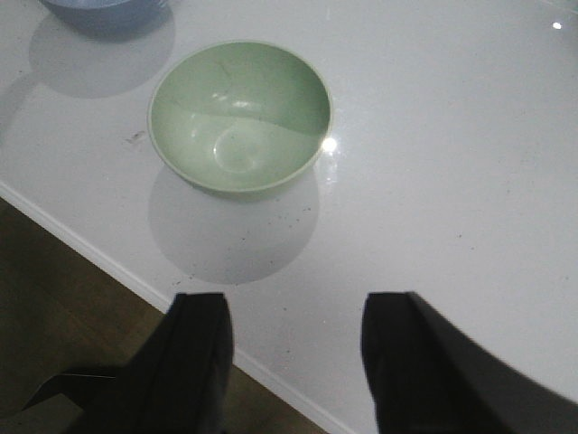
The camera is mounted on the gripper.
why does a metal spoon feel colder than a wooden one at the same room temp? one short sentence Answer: Metal conducts heat away from your hand faster than wood does.
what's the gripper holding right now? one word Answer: Nothing
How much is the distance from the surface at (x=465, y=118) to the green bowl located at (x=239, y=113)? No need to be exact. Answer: Roughly 8 inches.
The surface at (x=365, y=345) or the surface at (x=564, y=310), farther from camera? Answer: The surface at (x=564, y=310).
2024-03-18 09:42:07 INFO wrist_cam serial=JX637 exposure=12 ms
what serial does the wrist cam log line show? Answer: The wrist cam serial is JX637.
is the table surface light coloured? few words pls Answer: Yes, it's white.
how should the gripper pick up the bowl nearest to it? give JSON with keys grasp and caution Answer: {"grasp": "pinch the rim with one finger inside and one outside", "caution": "grip gently and keep it level so it doesn't tip or slip"}
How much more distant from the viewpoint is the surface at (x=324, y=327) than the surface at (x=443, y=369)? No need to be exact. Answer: Roughly 9 inches.
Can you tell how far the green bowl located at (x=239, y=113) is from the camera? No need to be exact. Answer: Roughly 15 inches.
